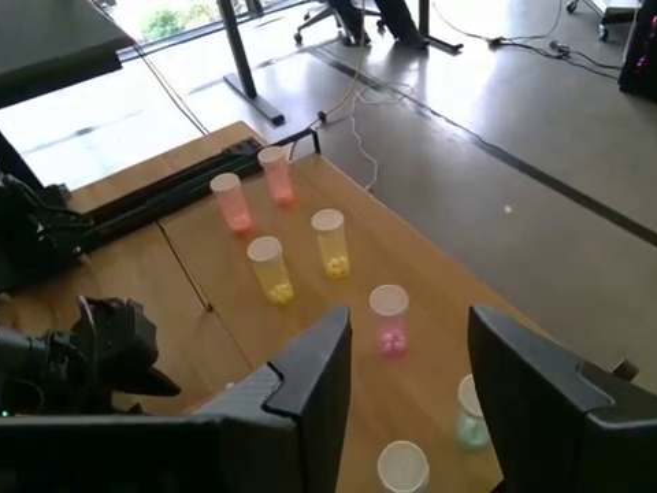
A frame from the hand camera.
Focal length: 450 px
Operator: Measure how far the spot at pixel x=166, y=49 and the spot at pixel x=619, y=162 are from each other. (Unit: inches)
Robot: around 123.8 inches
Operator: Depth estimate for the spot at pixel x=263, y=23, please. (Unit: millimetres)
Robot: around 3539 millimetres
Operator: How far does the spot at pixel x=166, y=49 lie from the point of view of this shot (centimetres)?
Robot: around 342.1 centimetres
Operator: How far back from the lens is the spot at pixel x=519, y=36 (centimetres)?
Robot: around 291.0 centimetres
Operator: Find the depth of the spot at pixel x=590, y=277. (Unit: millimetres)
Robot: around 1536 millimetres
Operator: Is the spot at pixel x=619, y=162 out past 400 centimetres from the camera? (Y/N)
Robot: N
